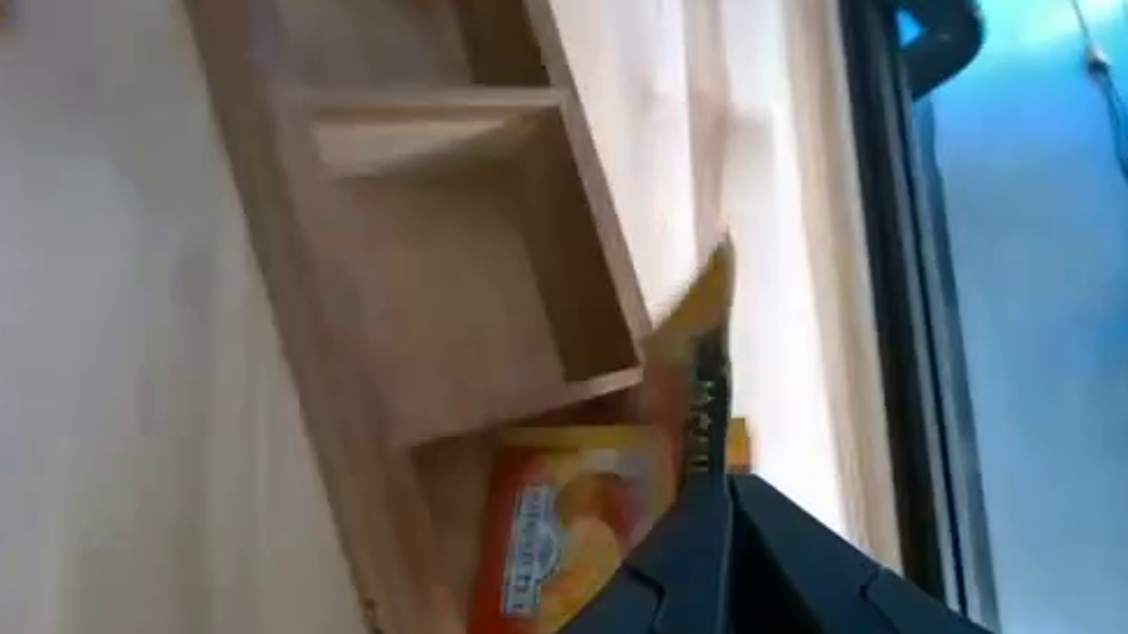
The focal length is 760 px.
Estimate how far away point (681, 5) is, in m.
0.297
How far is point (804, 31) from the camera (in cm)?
33.9
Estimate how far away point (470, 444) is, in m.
0.190
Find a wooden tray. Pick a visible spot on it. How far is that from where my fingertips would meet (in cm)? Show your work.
Where the fingertips would meet: pixel (740, 504), depth ≈ 10.9 cm
Wooden tray: pixel (423, 184), depth ≈ 21.4 cm
Ahead = object depth − fingertip depth = 21.4 − 10.9 = 10.5 cm
Right of the fingertips ≈ -8.0 cm
Down from the fingertips ≈ -7.3 cm
Distance = √(ahead² + right² + down²) = √(10.5² + (-8.0)² + (-7.3)²) = 15.1 cm
